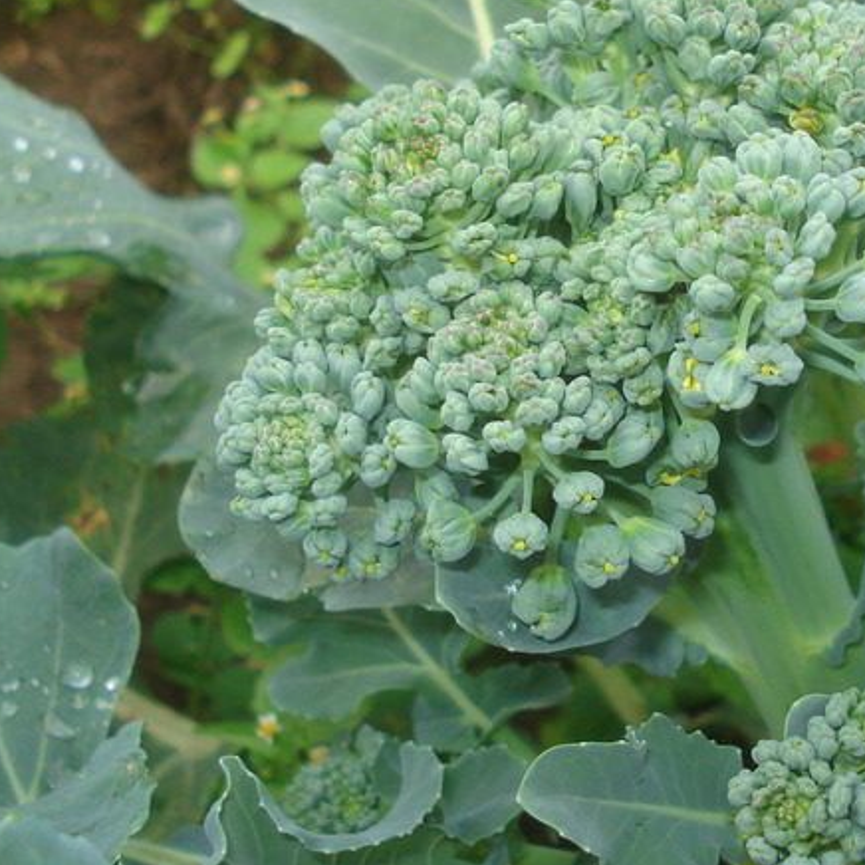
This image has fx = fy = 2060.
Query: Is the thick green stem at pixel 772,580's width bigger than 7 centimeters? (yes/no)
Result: No.
